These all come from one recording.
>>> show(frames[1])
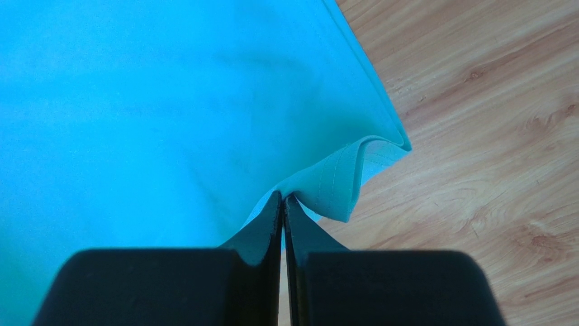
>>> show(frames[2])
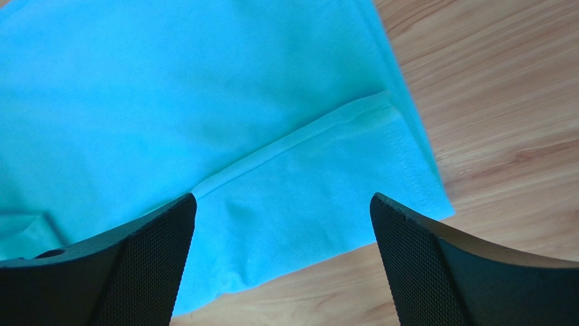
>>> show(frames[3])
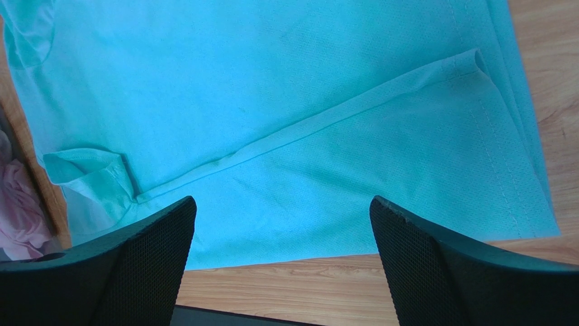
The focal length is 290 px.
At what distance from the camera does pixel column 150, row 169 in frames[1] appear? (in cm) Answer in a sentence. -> In camera coordinates, pixel column 150, row 169 in frames[1] has a depth of 27.3 cm.
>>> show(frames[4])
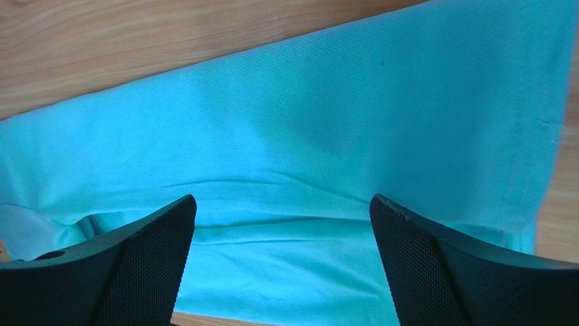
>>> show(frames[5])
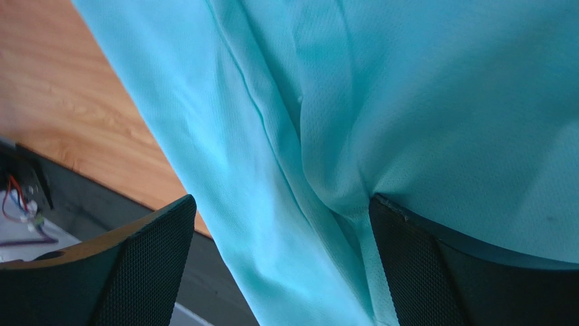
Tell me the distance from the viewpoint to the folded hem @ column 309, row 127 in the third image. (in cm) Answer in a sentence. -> Along the camera's viewing axis, the folded hem @ column 309, row 127 in the third image is 22.0 cm out.
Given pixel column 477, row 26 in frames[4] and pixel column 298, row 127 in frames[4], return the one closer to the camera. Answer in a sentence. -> Out of pixel column 477, row 26 in frames[4] and pixel column 298, row 127 in frames[4], closest to the camera is pixel column 477, row 26 in frames[4].
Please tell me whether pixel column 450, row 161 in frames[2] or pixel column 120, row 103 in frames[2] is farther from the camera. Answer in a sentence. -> Measured from the camera, the farther of pixel column 450, row 161 in frames[2] and pixel column 120, row 103 in frames[2] is pixel column 120, row 103 in frames[2].
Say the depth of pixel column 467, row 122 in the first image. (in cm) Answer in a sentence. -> The range from the camera to pixel column 467, row 122 in the first image is 22.2 cm.
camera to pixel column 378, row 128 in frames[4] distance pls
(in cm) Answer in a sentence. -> Pixel column 378, row 128 in frames[4] sits 16.1 cm from the camera.
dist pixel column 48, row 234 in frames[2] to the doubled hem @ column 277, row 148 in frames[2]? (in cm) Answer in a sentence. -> Measured in 3D, the distance from pixel column 48, row 234 in frames[2] to the doubled hem @ column 277, row 148 in frames[2] is 27.0 cm.
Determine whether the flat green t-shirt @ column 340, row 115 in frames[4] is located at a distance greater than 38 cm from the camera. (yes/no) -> No
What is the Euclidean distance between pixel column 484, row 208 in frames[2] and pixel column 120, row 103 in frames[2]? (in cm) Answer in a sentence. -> The actual distance between pixel column 484, row 208 in frames[2] and pixel column 120, row 103 in frames[2] is close to 32.4 cm.
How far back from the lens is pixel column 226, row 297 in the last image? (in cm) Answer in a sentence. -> Relative to the camera, pixel column 226, row 297 in the last image sits at a depth of 26.4 cm.
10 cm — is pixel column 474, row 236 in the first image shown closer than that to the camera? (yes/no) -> No
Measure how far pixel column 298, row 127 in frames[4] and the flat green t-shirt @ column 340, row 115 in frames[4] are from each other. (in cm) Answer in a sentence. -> The segment joining pixel column 298, row 127 in frames[4] and the flat green t-shirt @ column 340, row 115 in frames[4] has a length of 2.7 cm.
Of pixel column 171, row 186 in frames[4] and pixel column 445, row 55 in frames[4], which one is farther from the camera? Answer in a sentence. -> Between pixel column 445, row 55 in frames[4] and pixel column 171, row 186 in frames[4], the object deeper in the scene is pixel column 171, row 186 in frames[4].
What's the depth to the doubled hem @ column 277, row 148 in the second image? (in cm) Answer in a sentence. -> The distance between the camera and the doubled hem @ column 277, row 148 in the second image comes out to 24.7 cm.
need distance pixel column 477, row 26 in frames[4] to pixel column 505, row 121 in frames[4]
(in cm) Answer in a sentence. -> Taking depth into account, pixel column 477, row 26 in frames[4] and pixel column 505, row 121 in frames[4] are 4.7 cm apart.
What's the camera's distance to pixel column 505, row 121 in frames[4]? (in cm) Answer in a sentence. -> Along the camera's viewing axis, pixel column 505, row 121 in frames[4] is 13.9 cm out.
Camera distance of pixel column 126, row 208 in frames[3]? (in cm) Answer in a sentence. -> Pixel column 126, row 208 in frames[3] appears at a camera distance of 34.5 cm.
